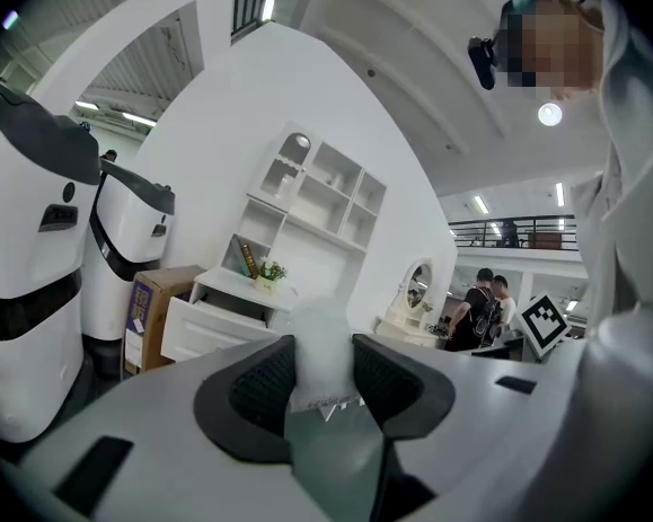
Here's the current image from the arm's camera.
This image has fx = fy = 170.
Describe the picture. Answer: A fisheye view from a black two-jawed gripper shows a translucent whitish object between its jaws, with white furniture, white machines and people in a large indoor space.
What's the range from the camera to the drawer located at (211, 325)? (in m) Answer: Around 0.5 m
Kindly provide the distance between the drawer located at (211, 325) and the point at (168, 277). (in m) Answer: Around 0.4 m
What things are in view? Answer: Gripper jaws, white shelves, a potted plant, books, a cardboard box, a mirror, white machines, people, a black-and-white marker
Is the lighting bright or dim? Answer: The scene is brightly lit, with several ceiling lights on.
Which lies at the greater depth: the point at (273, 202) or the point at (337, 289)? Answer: The point at (337, 289)
